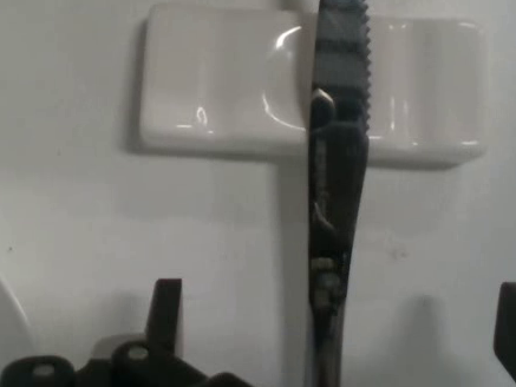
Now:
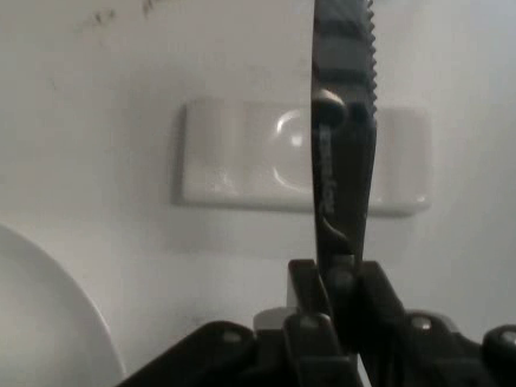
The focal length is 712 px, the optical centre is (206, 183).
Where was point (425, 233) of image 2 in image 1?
[474, 191]
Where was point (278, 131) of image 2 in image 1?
[272, 49]
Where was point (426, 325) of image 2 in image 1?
on the gripper
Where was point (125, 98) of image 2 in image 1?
[64, 6]
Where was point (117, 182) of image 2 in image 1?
[53, 122]
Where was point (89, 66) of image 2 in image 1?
out of view
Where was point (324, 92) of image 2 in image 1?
moved
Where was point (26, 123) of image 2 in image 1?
out of view
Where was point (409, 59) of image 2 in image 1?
out of view
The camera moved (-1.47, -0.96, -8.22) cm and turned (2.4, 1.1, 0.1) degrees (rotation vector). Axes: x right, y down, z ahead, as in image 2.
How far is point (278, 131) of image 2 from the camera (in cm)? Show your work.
Match in image 1: (272, 49)
Lens distortion: small
With the camera's turn undone = (272, 49) rotated by (-2.4, -1.1, -0.1) degrees = (258, 80)
Parallax in y = 80 - 131 = -51 px
Pixels from centre = 80 - 183 = -103 px
Depth = (focal length * move down - pixels from centre * move ahead) / parallax = (712 * (-0.96) - (-103) * (-8.22)) / (-51) = (-683.52 - 846.66) / (-51) = -1530.18 / (-51) = 30.0 cm
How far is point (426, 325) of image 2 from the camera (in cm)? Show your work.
Match in image 1: it moves with the camera, so can't triangulate
Estimated depth: about 13.9 cm
